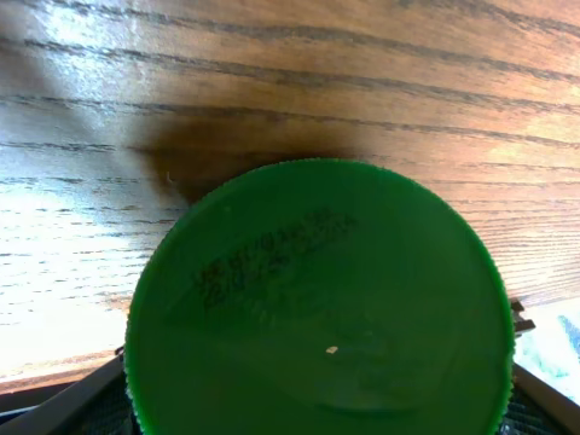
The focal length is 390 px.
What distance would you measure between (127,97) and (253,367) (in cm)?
4.8

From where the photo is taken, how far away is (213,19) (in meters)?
0.058

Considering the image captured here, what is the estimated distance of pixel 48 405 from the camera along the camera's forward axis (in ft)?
0.210

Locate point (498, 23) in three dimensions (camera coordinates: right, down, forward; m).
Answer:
(0.040, -0.037, 0.073)

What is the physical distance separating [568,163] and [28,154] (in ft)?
0.486

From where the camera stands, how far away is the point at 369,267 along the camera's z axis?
0.222 ft

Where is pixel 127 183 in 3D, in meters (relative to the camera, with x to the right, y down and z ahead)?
(-0.032, -0.007, 0.079)

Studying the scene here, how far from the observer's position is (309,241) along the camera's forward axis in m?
0.069

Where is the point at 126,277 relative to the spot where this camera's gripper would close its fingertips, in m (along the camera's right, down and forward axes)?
(-0.047, -0.018, 0.009)

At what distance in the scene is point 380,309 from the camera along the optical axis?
6.6cm

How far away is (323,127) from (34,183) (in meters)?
0.055

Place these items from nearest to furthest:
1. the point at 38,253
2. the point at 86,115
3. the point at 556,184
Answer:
1. the point at 86,115
2. the point at 38,253
3. the point at 556,184

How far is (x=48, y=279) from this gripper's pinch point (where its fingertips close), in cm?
6.5

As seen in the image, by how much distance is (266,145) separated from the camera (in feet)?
0.267

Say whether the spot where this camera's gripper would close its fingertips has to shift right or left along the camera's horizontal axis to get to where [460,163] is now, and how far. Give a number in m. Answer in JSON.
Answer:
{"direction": "right", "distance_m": 0.042}

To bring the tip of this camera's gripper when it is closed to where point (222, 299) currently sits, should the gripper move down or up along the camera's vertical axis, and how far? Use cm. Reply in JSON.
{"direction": "up", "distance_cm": 2.0}

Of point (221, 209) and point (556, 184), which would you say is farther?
point (556, 184)

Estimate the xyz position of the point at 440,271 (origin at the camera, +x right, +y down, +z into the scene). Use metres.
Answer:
(0.026, 0.009, 0.067)

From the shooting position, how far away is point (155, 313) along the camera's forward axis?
2.61 inches

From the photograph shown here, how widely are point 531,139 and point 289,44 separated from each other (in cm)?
8.1

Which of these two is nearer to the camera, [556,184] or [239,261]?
[239,261]

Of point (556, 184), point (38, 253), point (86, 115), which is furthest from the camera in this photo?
point (556, 184)

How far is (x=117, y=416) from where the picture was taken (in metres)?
0.075

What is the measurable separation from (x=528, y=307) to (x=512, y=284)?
8.8cm

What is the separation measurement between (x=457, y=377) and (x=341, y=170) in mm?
40

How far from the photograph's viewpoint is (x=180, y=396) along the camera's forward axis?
62 mm
